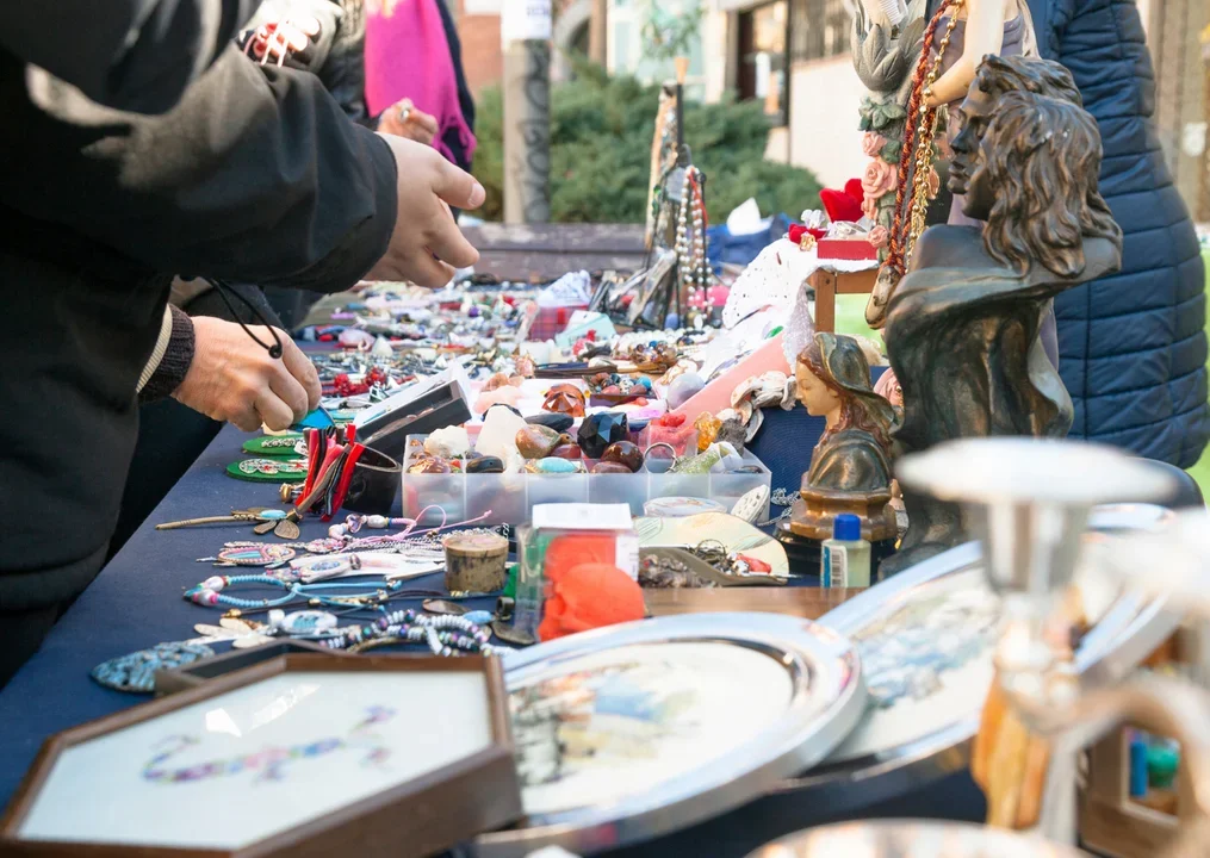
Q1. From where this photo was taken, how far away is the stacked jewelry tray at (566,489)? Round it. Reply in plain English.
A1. 5 feet or so.

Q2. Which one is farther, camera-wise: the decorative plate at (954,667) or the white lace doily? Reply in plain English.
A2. I think the white lace doily.

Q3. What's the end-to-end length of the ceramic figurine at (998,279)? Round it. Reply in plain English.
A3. It comes to about 1 foot.

